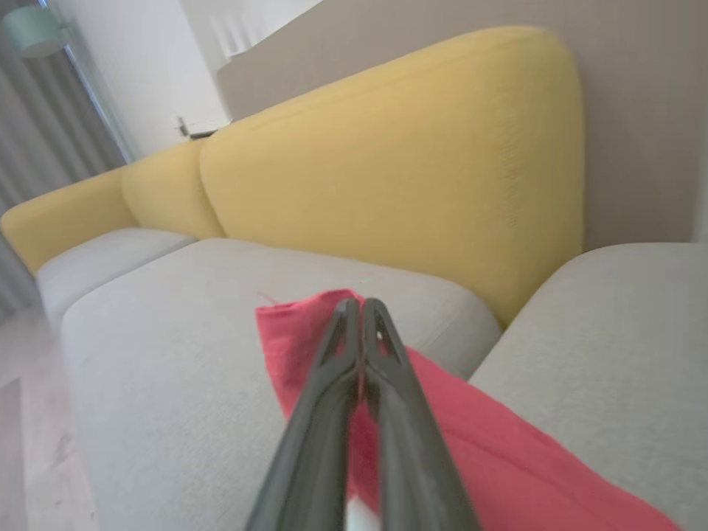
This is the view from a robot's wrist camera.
Is the camera closer to the spot at (387,173) than to the spot at (251,73)?

Yes.

Who's closer to the camera, the spot at (82,186) or the yellow backrest at pixel (403,161)?

The yellow backrest at pixel (403,161).

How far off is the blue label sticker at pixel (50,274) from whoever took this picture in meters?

This image doesn't seem to have a blue label sticker in it.

